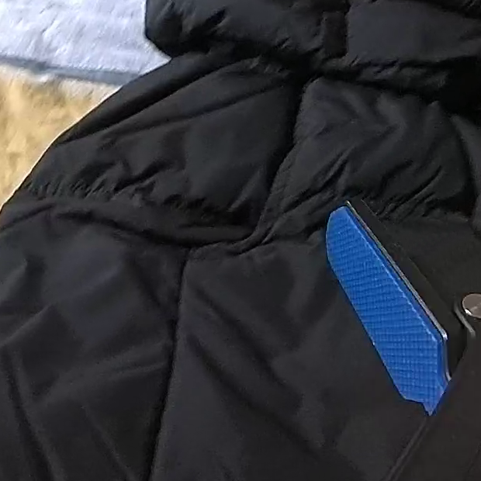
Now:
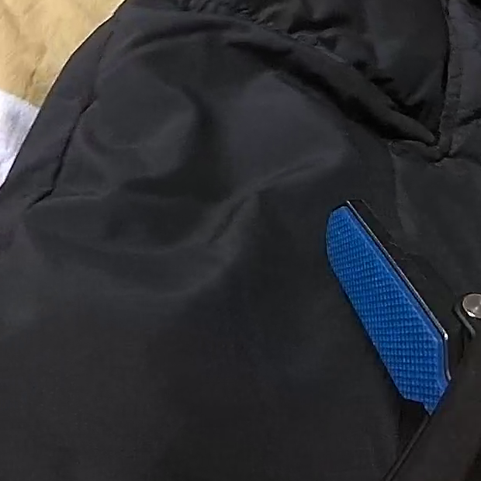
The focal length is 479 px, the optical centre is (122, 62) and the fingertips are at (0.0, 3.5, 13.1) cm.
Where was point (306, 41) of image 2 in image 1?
[125, 195]
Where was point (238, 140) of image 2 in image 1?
[53, 278]
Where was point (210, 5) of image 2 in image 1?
[58, 189]
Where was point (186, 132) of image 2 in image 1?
[17, 280]
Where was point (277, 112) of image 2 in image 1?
[86, 253]
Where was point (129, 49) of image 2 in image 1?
out of view
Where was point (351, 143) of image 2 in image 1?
[129, 266]
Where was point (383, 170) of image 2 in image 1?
[171, 278]
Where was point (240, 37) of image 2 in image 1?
[62, 210]
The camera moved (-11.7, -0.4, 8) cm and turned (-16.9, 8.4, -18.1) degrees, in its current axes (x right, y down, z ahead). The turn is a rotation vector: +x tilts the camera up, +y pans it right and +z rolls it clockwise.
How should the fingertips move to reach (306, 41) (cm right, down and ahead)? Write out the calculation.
In image 1: (125, 195)
Lens distortion: noticeable, but triangulation still works here
Without the rotation = (125, 195) rotated by (16.9, -8.4, 18.1) degrees = (37, 37)
Shift in x = 37 - 306 = -269 px
Pixels from centre = 37 - 122 = -85 px
Depth = (focal length * move right - pixels from centre * move ahead) / shift = (479 * (-11.7) - (-85) * 8) / (-269) = (-5604.3 - (-680)) / (-269) = -4924.3 / (-269) = 18.3 cm
Right of the camera ≈ 7.4 cm
Down from the camera ≈ -0.8 cm
From the fingertips = (right, down, depth) - fingertips = (7.4, -0.8, 18.3) - (0.0, 3.5, 13.1) = (7.4, -4.3, 5.2) cm
Would the fingertips close on that exact spot? no
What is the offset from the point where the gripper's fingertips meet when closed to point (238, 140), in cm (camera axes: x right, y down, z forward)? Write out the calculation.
In image 1: (53, 278)
Lens distortion: noticeable, but triangulation still works here
Without the rotation = (53, 278) rotated by (16.9, -8.4, 18.1) degrees = (-53, 90)
Shift in x = -53 - 238 = -291 px
Pixels from centre = -53 - 122 = -175 px
Depth = (focal length * move right - pixels from centre * move ahead) / shift = (479 * (-11.7) - (-175) * 8) / (-291) = (-5604.3 - (-1400)) / (-291) = -4204.3 / (-291) = 14.4 cm
Right of the camera = (x - centre x) * depth / focal length = (238 - 122) * 14.4 / 479 = 3.5 cm
Down from the camera = (y - centre y) * depth / focal length = (140 - 62) * 14.4 / 479 = 2.3 cm
From the fingertips = (right, down, depth) - fingertips = (3.5, 2.3, 14.4) - (0.0, 3.5, 13.1) = (3.5, -1.2, 1.3) cm
Would the fingertips close on that exact spot? no
